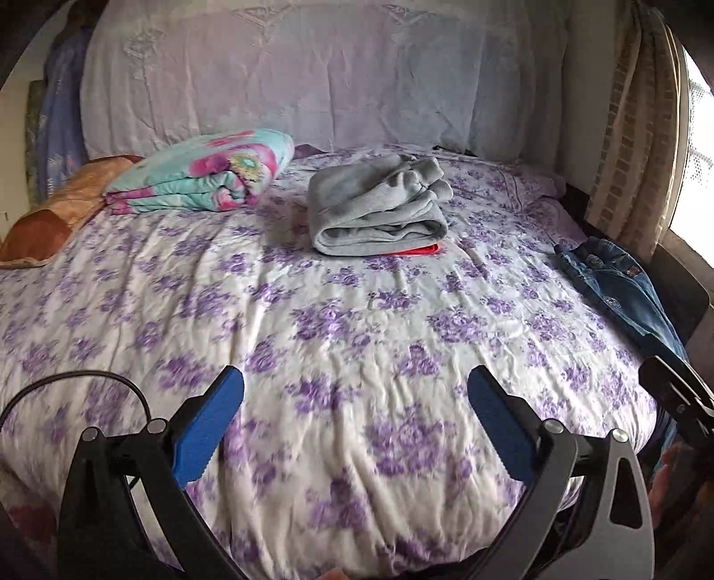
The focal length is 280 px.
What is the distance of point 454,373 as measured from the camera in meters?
0.255

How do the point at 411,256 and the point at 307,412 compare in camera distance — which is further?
the point at 411,256

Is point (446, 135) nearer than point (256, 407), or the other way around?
point (256, 407)

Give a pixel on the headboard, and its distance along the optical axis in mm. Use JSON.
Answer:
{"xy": [312, 80], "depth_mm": 673}

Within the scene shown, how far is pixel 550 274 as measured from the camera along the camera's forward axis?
0.466m

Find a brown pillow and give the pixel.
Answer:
(58, 209)

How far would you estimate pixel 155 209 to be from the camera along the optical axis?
0.480 meters

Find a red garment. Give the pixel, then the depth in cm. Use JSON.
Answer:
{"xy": [419, 250], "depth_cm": 44.4}

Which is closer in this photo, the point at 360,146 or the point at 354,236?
the point at 354,236

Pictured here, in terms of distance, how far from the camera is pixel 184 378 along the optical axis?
0.666 feet

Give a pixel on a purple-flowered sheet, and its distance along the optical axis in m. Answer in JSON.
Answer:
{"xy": [312, 312], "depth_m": 0.311}

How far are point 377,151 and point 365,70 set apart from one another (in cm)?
28.7

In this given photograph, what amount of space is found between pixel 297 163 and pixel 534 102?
0.920 meters

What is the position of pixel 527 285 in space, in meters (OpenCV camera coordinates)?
(0.309, -0.014, 0.422)

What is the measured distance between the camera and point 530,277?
0.445m

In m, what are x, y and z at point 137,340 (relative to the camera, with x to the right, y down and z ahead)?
(-0.232, 0.051, 0.223)

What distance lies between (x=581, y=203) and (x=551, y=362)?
2.634ft

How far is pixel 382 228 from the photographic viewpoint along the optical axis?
0.417 meters

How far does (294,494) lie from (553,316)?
42.4 cm

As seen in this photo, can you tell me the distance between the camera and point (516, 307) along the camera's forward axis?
1.190ft

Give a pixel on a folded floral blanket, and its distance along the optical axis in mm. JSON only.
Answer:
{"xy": [201, 174], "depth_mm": 470}

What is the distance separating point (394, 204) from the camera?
382 millimetres
